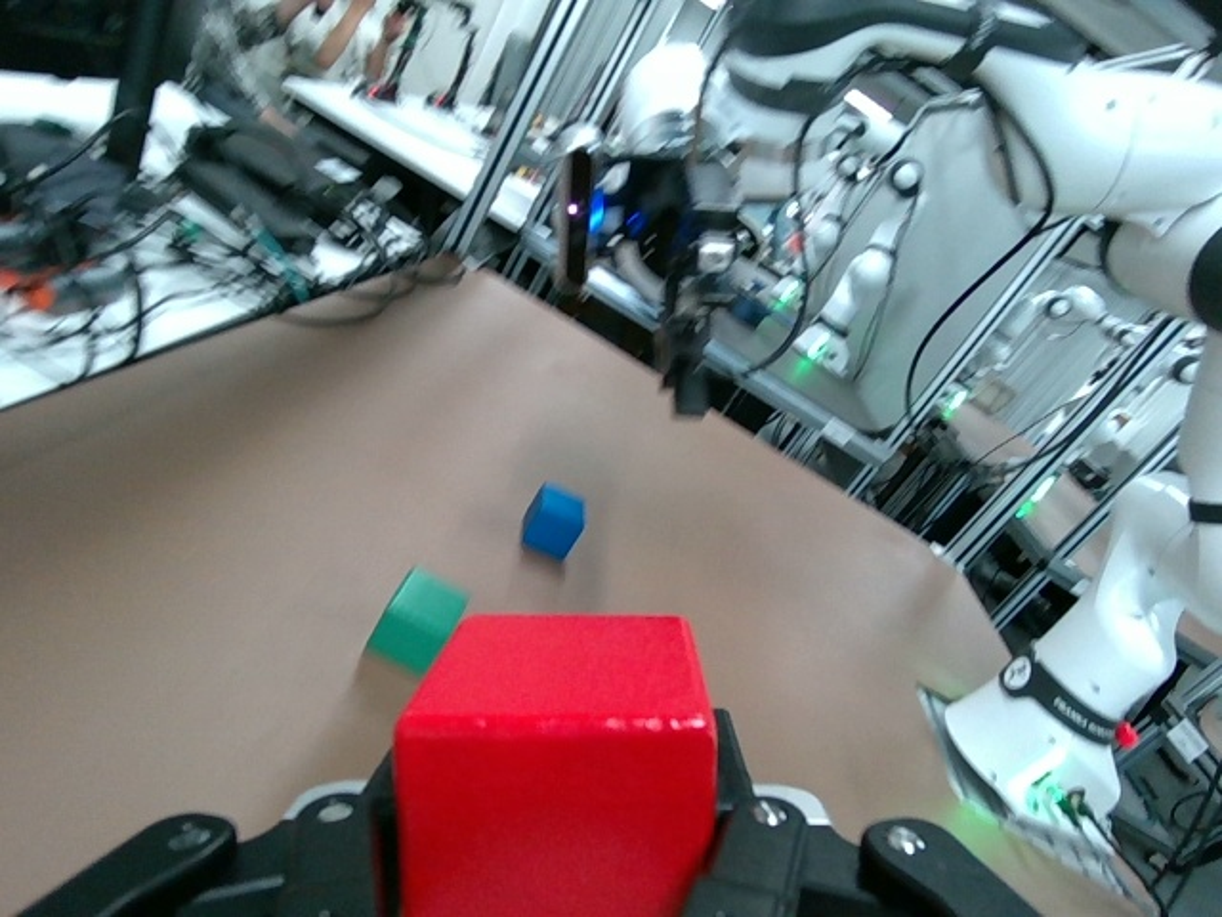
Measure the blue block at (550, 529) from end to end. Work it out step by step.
Real span ≈ 6.7 cm
Endpoints: (540, 551), (569, 493)
Span in pixels = √((569 - 540)² + (551 - 493)²) = 65 px
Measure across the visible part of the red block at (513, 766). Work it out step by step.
Real span ≈ 4.9 cm
Endpoints: (396, 766), (715, 766)
Span in pixels = 715 - 396 = 319 px
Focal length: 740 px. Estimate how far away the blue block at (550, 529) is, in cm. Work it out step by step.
Distance = focal length · real span / span in pixels = 740 · 6.7 / 65 = 76.3 cm
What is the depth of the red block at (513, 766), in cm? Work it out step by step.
Distance = focal length · real span / span in pixels = 740 · 4.9 / 319 = 11.4 cm
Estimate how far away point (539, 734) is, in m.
0.112
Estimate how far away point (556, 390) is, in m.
1.150
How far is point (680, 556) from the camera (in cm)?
92.4
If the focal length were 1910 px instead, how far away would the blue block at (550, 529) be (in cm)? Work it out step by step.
Distance = focal length · real span / span in pixels = 1910 · 6.7 / 65 = 196.9 cm
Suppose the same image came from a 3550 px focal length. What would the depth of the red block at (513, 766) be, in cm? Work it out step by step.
Distance = focal length · real span / span in pixels = 3550 · 4.9 / 319 = 54.5 cm
